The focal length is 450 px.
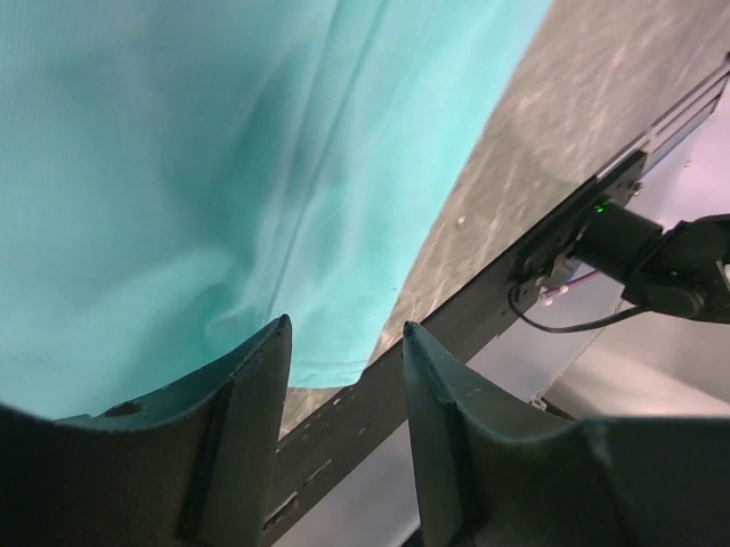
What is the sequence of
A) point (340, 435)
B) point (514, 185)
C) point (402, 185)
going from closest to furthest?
1. point (402, 185)
2. point (514, 185)
3. point (340, 435)

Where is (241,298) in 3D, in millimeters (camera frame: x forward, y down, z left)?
(202, 10, 55)

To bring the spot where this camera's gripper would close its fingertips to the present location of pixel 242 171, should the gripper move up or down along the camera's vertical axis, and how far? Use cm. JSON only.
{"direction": "up", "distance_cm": 5.7}

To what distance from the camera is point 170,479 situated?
60 millimetres

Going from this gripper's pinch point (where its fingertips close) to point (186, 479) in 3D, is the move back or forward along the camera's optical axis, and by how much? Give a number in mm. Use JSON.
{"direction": "back", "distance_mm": 84}

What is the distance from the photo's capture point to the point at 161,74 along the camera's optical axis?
0.131m

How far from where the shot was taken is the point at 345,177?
0.669 feet

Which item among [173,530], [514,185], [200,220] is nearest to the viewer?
[173,530]

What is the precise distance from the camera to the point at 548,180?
1.144 ft

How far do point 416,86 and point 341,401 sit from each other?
214 mm

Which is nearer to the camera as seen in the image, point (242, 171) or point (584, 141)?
point (242, 171)

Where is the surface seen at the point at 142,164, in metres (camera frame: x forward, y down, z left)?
(0.142, -0.036, 0.071)

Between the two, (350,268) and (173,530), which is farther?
(350,268)

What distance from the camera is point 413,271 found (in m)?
0.287

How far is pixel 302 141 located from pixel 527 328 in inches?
16.77

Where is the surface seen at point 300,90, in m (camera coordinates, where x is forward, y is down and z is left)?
(0.165, -0.069, 0.023)

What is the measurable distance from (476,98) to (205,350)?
183mm

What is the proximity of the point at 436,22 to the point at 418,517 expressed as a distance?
27.56 inches

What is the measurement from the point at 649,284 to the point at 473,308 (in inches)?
5.63

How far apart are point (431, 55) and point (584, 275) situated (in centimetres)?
41.1

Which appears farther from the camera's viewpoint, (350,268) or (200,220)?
(350,268)

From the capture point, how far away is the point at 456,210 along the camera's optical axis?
0.281 meters

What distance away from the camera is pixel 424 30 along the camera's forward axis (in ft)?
0.614

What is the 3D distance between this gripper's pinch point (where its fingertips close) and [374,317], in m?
0.132

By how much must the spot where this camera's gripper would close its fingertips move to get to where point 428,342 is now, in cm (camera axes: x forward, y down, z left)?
(-2.8, 0.0, -2.4)

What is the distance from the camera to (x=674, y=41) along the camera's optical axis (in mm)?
364

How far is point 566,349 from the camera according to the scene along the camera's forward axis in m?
0.760
